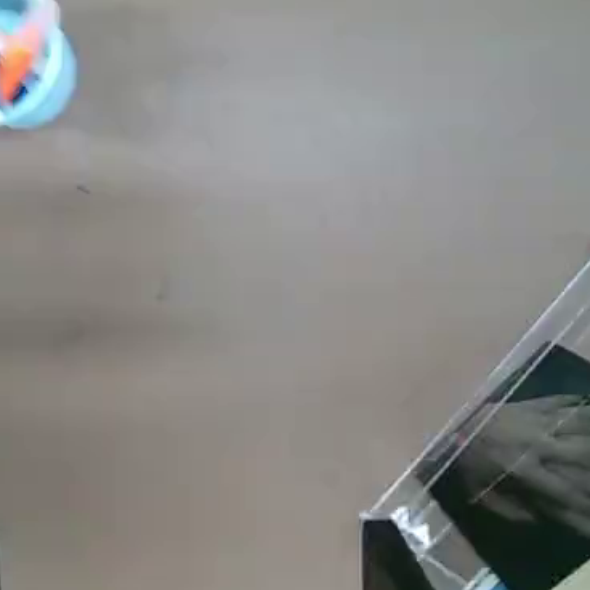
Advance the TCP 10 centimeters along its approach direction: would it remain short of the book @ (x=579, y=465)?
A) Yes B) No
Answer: A
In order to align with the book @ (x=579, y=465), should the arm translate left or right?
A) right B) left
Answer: A
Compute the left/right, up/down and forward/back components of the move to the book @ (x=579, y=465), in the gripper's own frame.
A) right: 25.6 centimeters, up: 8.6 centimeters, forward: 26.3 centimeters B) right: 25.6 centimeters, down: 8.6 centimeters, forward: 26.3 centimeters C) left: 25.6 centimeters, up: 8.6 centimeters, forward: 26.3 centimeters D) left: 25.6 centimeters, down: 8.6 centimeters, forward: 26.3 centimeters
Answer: B
